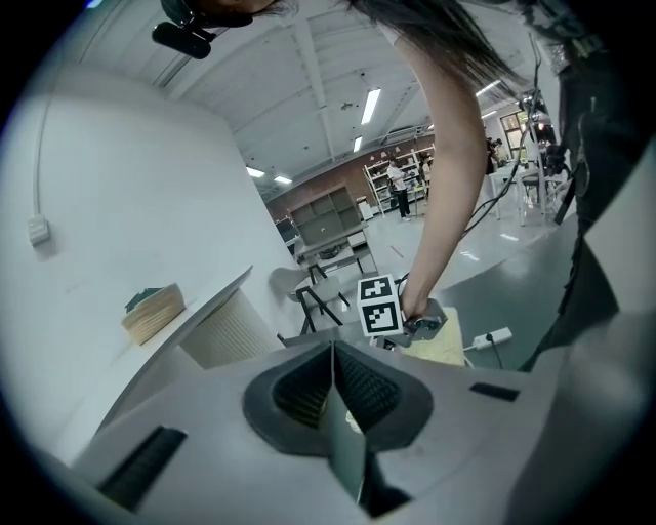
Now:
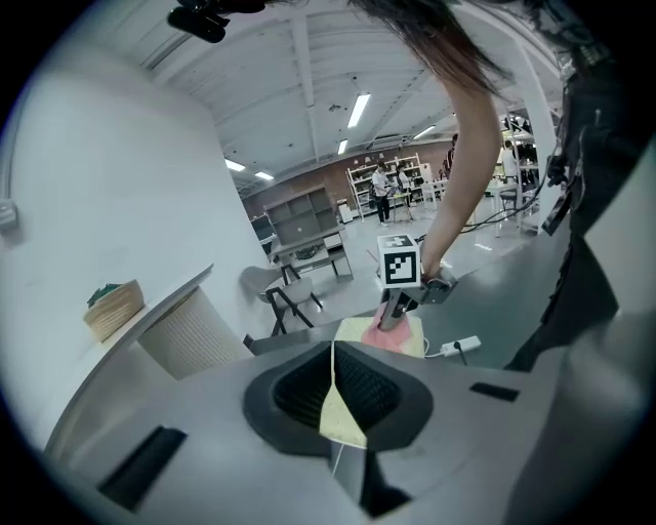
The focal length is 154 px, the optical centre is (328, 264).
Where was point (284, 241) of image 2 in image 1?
[308, 242]
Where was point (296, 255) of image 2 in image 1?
[320, 256]
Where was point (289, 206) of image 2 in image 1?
[312, 207]
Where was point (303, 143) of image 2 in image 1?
[319, 144]
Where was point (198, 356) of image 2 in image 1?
[240, 354]
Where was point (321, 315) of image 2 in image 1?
[348, 313]
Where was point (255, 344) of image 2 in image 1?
[287, 342]
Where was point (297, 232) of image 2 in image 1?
[321, 232]
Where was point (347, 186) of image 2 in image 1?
[366, 183]
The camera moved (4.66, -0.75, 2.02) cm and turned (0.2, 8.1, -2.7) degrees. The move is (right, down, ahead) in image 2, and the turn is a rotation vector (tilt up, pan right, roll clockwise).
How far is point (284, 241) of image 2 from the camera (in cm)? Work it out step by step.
In image 1: (308, 242)
Lens distortion: small
With the camera's turn undone = (308, 242) rotated by (-0.2, -8.1, 2.7) degrees = (286, 240)
Disparity in x = 286 - 284 = 2 px, too small to triangulate
Depth by eye ≈ 223.3 cm
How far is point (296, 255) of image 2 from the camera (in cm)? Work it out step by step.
In image 1: (320, 256)
Lens distortion: small
With the camera's turn undone = (320, 256) rotated by (-0.2, -8.1, 2.7) degrees = (298, 256)
Disparity in x = 298 - 296 = 2 px, too small to triangulate
Depth by eye ≈ 377.4 cm
